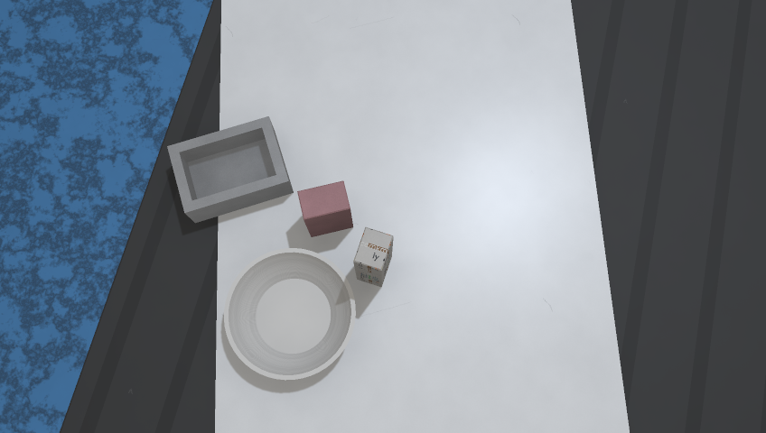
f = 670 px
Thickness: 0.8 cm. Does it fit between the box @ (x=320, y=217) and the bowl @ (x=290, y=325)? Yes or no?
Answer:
Yes
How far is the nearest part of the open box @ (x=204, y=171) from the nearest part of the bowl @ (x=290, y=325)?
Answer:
Around 4.9 cm
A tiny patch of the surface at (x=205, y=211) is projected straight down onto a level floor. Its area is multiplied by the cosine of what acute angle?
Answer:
Around 89°
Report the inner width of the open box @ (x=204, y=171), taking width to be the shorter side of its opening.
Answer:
Around 4.3 cm
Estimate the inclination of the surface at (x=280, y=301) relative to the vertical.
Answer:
Around 90°
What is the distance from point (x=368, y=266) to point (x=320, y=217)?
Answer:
Around 6.0 cm
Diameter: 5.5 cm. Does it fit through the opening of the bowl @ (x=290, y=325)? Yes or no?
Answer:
Yes
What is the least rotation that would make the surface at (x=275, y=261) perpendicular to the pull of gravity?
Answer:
Around 55°
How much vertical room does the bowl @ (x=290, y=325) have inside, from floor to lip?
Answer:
Around 2.2 cm
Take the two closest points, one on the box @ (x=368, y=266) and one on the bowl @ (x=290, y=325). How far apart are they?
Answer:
Around 0.8 cm
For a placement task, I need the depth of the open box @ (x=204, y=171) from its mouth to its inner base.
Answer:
Around 2.4 cm
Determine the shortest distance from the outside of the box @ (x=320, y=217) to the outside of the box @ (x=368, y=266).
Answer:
Around 2.2 cm
